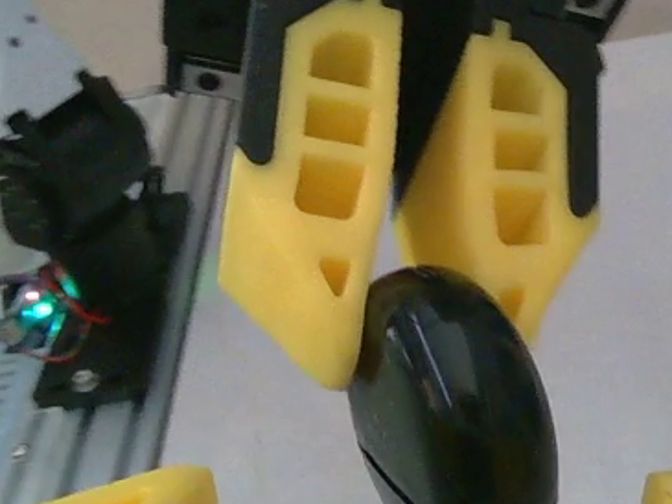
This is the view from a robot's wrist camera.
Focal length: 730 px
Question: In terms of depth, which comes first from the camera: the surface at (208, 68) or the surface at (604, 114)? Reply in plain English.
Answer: The surface at (208, 68), by the look of it.

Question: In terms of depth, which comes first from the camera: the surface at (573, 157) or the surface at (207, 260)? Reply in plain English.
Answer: The surface at (573, 157), by the look of it.

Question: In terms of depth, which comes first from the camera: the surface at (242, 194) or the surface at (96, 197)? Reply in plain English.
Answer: The surface at (242, 194), by the look of it.

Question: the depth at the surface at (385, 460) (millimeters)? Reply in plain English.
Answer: Looks like 113 mm.

